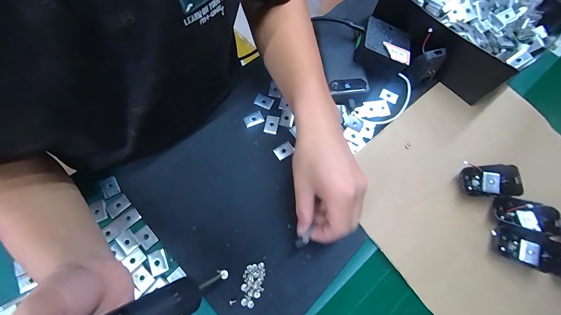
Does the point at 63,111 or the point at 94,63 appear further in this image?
the point at 63,111

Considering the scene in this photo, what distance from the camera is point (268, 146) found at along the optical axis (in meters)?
0.371

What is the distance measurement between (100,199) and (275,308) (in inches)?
10.52

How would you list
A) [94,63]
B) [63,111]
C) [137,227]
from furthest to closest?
[137,227] → [63,111] → [94,63]

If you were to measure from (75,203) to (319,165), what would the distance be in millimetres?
258

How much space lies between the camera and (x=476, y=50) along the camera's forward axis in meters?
0.348

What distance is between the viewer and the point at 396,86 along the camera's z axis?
16.24 inches

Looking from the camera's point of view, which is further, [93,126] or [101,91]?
[93,126]

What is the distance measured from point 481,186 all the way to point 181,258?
422mm

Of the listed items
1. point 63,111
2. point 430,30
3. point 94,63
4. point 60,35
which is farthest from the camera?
point 430,30

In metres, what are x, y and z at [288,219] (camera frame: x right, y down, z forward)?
(0.011, 0.084, 0.342)

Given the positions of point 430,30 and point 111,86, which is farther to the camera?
point 430,30

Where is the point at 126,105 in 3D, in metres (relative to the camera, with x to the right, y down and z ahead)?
(-0.148, -0.050, 0.239)

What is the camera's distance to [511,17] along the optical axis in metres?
0.387

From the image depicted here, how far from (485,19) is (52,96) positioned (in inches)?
21.11

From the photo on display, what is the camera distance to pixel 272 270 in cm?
31.6

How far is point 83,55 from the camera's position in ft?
0.593

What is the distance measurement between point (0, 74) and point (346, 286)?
1.327ft

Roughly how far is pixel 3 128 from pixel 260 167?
0.256m

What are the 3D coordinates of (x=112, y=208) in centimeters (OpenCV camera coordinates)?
(-22.4, 6.7, 33.2)

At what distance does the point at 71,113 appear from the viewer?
21.6cm

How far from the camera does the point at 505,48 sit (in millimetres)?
368

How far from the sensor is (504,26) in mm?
372
